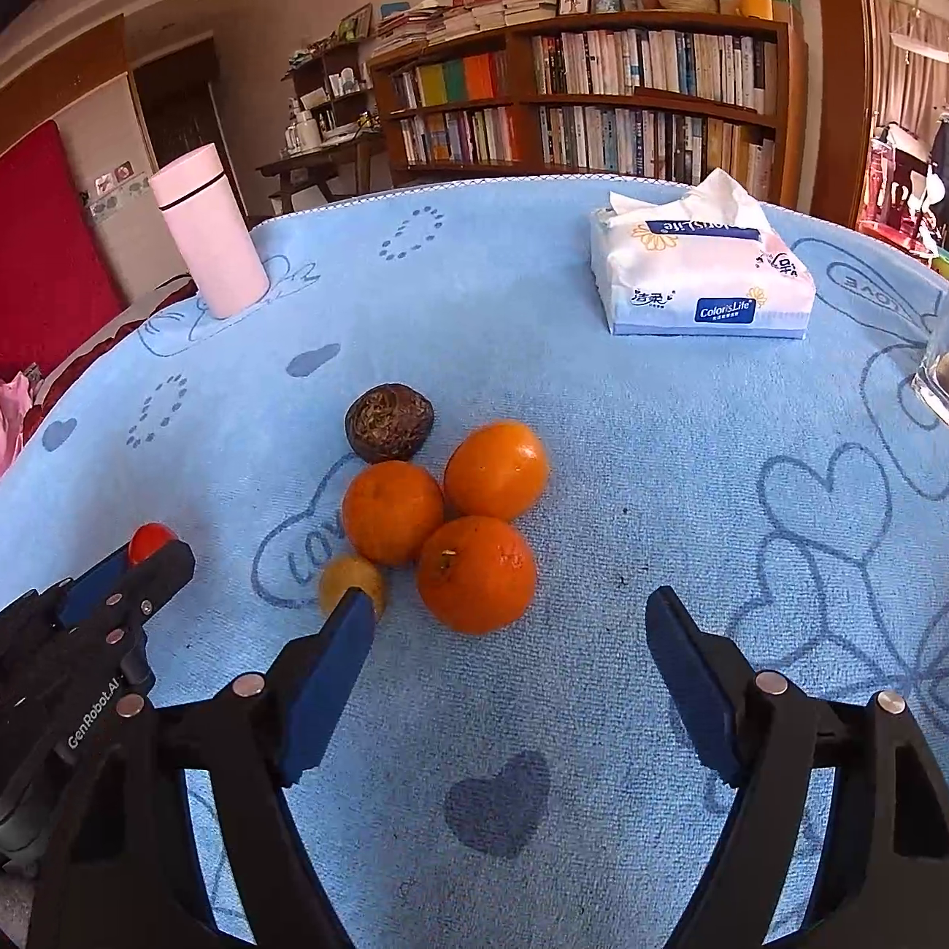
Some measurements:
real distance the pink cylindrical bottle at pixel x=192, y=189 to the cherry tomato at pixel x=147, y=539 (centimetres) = 28.3
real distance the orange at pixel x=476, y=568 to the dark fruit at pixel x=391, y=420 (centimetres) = 8.3
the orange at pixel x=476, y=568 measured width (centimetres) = 3.7
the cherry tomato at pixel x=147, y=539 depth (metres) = 0.141
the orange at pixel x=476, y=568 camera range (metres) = 0.130
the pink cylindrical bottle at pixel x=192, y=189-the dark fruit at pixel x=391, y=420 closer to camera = dark fruit
